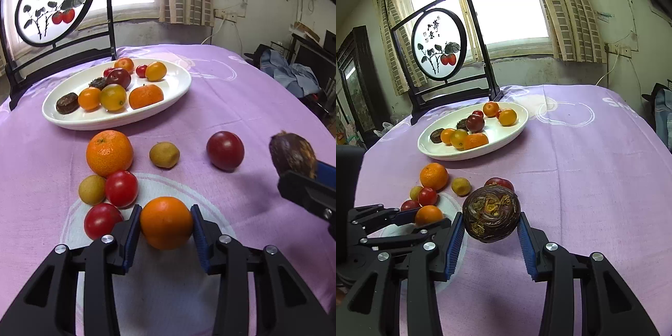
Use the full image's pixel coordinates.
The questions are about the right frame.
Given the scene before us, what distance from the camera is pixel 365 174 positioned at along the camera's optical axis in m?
0.33

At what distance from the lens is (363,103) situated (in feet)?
3.49

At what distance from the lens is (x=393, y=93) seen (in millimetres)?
1211

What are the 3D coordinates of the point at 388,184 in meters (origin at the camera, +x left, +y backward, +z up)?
(0.250, -0.278, -0.034)

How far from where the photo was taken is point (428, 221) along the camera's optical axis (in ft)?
0.54

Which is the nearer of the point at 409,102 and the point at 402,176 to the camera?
the point at 402,176

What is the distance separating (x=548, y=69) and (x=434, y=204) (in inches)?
43.04

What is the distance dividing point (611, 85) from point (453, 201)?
1.20 m

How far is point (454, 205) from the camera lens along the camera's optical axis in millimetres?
212

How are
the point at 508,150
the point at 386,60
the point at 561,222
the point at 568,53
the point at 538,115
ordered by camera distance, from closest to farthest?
1. the point at 561,222
2. the point at 508,150
3. the point at 538,115
4. the point at 568,53
5. the point at 386,60

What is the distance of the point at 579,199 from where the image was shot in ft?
0.60

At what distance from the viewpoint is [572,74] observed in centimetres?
88.9

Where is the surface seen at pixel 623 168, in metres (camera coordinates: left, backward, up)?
(-0.191, -0.200, 0.003)

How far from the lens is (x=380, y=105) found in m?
1.19

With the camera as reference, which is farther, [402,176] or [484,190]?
[402,176]

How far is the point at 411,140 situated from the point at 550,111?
39.8 cm

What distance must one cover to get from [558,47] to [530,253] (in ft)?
3.42
